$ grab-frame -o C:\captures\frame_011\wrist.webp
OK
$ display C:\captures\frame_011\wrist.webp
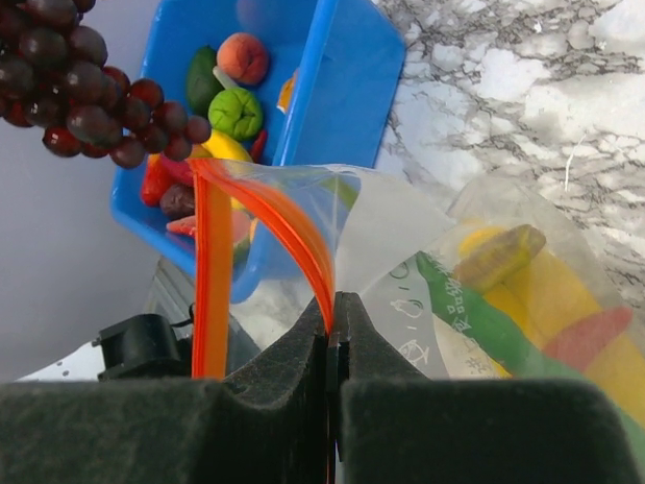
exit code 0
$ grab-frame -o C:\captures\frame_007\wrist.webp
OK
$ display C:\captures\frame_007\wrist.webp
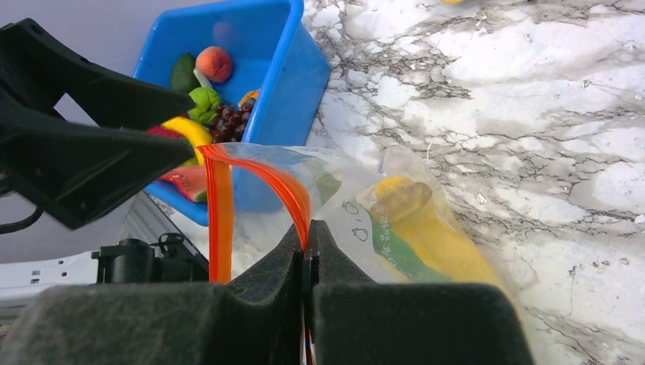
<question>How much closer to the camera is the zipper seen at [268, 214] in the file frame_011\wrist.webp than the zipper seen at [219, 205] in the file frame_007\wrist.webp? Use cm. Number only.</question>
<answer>2.2</answer>
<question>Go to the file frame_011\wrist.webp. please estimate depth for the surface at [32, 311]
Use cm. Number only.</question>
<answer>71.3</answer>
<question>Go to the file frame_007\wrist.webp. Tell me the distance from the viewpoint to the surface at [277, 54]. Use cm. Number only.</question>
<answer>38.0</answer>
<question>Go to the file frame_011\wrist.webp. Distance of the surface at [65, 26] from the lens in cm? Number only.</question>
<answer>22.5</answer>
